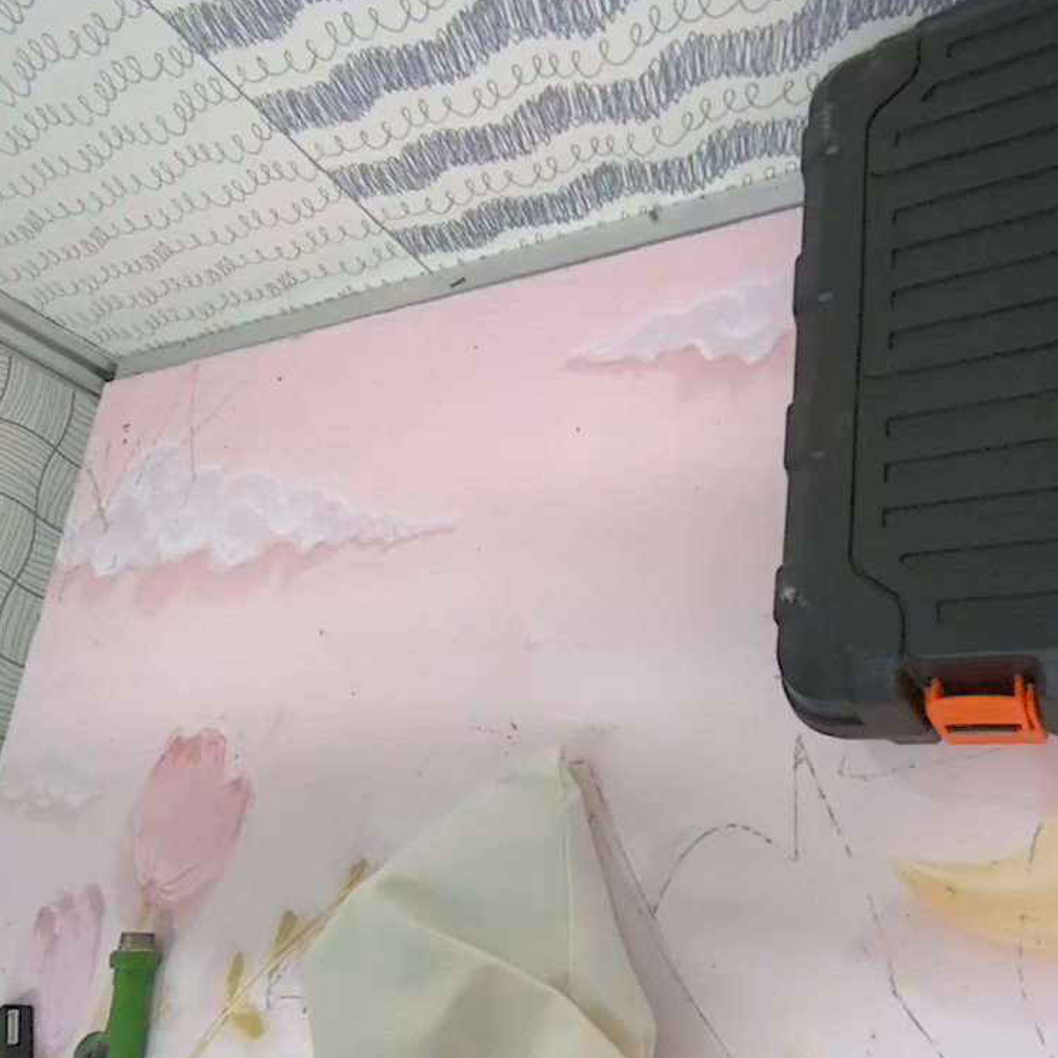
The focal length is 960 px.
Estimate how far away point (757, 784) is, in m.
0.43
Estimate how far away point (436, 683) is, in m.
0.54
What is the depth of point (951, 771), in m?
0.39
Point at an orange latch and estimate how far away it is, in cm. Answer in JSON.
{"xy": [983, 720], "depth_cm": 33.5}
